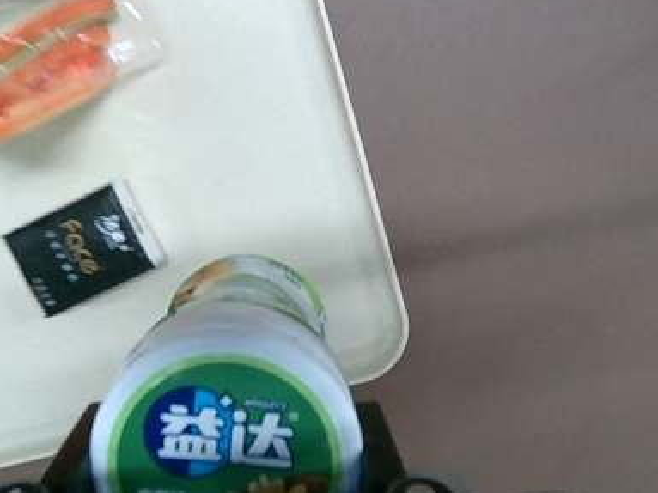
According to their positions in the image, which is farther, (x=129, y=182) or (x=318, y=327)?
(x=129, y=182)

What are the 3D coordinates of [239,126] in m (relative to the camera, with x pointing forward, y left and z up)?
(0.373, 0.051, 0.069)

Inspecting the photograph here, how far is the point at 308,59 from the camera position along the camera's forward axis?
36.5 centimetres

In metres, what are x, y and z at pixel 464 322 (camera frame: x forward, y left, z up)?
(0.402, -0.079, -0.044)

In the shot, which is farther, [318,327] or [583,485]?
[583,485]

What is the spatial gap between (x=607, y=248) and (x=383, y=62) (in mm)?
167

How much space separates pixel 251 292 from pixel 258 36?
0.241 metres

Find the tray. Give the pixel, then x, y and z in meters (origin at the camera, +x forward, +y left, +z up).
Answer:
(239, 131), at (0.374, 0.051, 0.066)

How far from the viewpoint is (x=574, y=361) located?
1.339ft

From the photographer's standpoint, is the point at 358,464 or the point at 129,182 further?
the point at 129,182

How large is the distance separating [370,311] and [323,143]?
0.339ft

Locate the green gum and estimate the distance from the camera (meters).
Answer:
(225, 449), 0.129 meters

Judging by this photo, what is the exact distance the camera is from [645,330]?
15.91 inches

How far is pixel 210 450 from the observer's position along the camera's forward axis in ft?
0.422

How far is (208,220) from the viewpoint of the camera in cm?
38.6

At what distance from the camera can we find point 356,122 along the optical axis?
37.4 centimetres

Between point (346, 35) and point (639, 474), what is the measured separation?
1.045 feet

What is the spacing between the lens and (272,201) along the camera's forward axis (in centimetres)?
38.3

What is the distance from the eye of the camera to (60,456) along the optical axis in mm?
122
